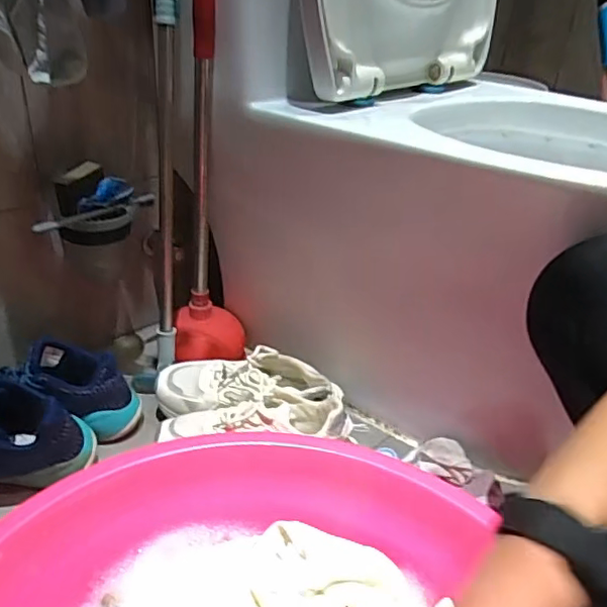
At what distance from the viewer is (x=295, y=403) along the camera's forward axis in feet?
2.43

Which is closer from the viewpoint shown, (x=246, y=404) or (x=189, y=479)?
(x=189, y=479)

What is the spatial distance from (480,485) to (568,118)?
50.2cm

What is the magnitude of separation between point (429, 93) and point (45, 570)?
0.75 metres

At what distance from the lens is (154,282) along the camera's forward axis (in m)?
0.98

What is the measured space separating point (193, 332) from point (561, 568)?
2.134 ft

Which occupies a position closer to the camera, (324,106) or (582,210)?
(582,210)

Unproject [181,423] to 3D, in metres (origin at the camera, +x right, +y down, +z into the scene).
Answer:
(-0.154, 0.151, 0.709)

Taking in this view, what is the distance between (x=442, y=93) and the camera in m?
0.86

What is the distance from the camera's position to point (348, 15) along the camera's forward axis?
71.2 centimetres

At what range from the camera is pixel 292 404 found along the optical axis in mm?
738

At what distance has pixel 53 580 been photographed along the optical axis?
1.503 feet

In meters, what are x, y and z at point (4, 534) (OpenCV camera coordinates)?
(-0.236, 0.183, 0.429)

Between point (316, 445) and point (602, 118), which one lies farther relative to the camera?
point (602, 118)

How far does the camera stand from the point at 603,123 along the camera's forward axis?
2.660 ft

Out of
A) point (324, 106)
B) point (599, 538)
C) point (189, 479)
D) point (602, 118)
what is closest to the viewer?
point (599, 538)

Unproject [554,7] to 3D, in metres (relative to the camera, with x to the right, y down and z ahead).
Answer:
(0.550, -0.651, 1.367)

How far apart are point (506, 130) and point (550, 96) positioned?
2.83 inches

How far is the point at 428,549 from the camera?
1.680ft

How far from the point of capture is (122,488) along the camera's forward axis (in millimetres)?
503

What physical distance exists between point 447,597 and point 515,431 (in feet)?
0.94

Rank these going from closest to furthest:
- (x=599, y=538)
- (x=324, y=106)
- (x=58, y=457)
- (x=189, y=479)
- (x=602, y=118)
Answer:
1. (x=599, y=538)
2. (x=189, y=479)
3. (x=58, y=457)
4. (x=324, y=106)
5. (x=602, y=118)

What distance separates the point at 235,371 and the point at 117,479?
279 millimetres
